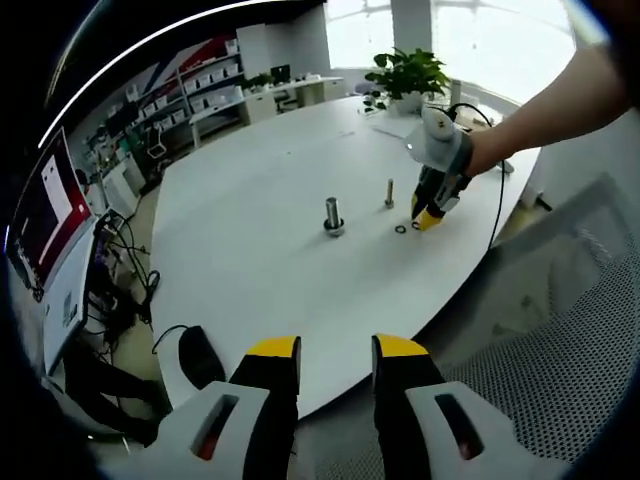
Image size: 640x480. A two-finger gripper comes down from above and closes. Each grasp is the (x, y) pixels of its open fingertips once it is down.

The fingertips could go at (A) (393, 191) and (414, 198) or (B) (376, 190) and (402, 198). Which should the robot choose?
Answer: B

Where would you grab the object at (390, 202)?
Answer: [[378, 191], [400, 197]]

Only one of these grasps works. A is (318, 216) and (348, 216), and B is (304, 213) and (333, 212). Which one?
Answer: A

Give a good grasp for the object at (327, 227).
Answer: [[321, 217], [345, 215]]

